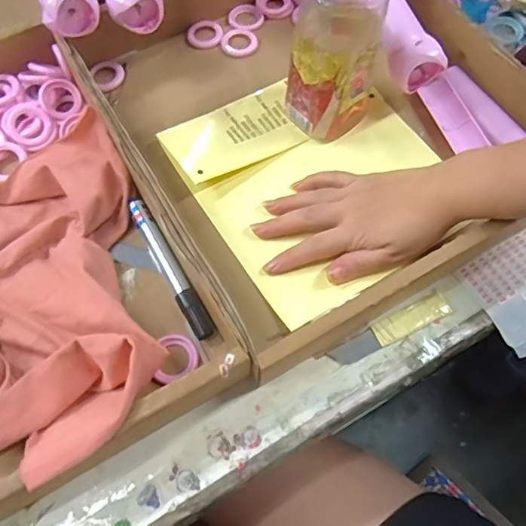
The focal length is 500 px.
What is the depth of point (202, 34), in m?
0.526
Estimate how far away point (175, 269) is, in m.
0.397
